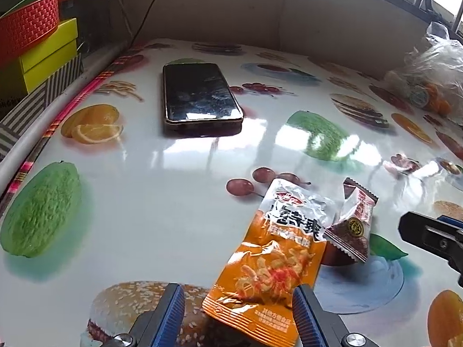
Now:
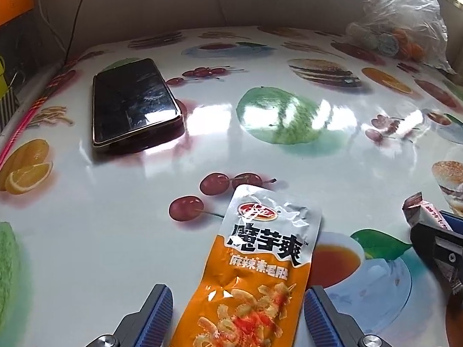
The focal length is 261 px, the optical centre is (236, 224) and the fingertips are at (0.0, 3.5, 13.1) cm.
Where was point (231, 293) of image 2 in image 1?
[268, 250]
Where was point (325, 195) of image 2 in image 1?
[344, 201]
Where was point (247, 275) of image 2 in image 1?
[280, 240]
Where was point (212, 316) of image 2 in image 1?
[252, 265]
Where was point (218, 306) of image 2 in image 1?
[257, 258]
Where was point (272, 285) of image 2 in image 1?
[298, 250]
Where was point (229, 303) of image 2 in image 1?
[266, 257]
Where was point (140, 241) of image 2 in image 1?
[199, 203]
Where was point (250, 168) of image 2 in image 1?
[292, 170]
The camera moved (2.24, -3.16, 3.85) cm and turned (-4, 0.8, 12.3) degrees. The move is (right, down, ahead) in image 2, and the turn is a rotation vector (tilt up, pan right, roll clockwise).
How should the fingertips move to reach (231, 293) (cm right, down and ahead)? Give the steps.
In image 1: (268, 250)
Lens distortion: small
Without the rotation = (268, 250) rotated by (4, -0.8, -12.3) degrees = (267, 225)
Parallax in y = 225 - 293 = -68 px
Pixels from centre = 225 - 224 = 1 px
Depth = (focal length * move down - pixels from centre * move ahead) / parallax = (261 * (-3.16) - 1 * 3.85) / (-68) = (-824.76 - 3.85) / (-68) = -828.61 / (-68) = 12.2 cm
Right of the camera = (x - centre x) * depth / focal length = (231 - 236) * 12.2 / 261 = -0.2 cm
Down from the camera = (y - centre y) * depth / focal length = (293 - 224) * 12.2 / 261 = 3.2 cm
From the fingertips = (right, down, depth) - fingertips = (-0.2, 3.2, 12.2) - (0.0, 3.5, 13.1) = (-0.2, -0.3, -0.9) cm
Would the fingertips close on that exact spot? yes
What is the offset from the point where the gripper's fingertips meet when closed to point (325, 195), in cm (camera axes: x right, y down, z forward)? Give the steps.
In image 1: (344, 201)
Lens distortion: small
Without the rotation = (344, 201) rotated by (4, -0.8, -12.3) degrees = (332, 160)
Parallax in y = 160 - 195 = -35 px
Pixels from centre = 160 - 224 = -64 px
Depth = (focal length * move down - pixels from centre * move ahead) / parallax = (261 * (-3.16) - (-64) * 3.85) / (-35) = (-824.76 - (-246.4)) / (-35) = -578.36 / (-35) = 16.5 cm
Right of the camera ≈ 5.9 cm
Down from the camera ≈ -1.9 cm
From the fingertips = (right, down, depth) - fingertips = (5.9, -1.9, 16.5) - (0.0, 3.5, 13.1) = (5.9, -5.4, 3.4) cm
Would the fingertips close on that exact spot? no
